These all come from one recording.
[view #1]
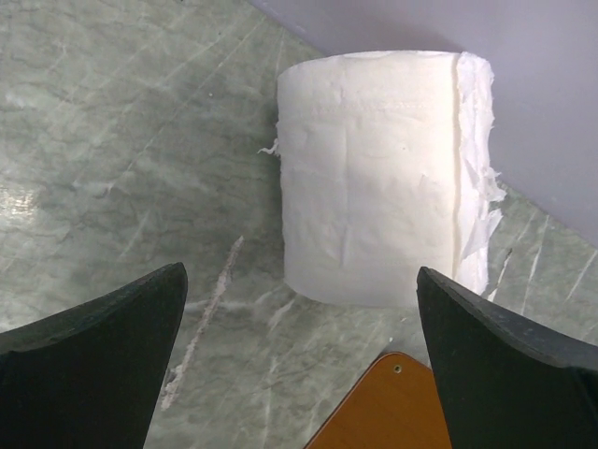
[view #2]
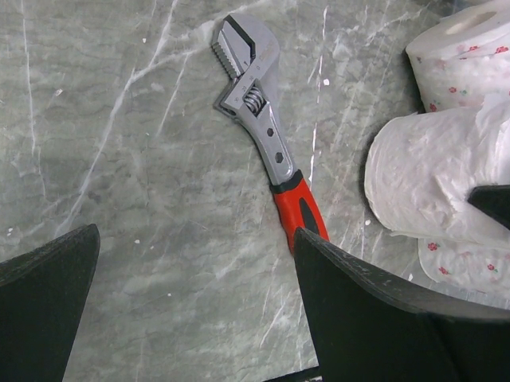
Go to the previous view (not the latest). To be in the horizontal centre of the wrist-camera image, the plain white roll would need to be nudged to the left.
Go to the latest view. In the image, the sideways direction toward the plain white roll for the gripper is right.
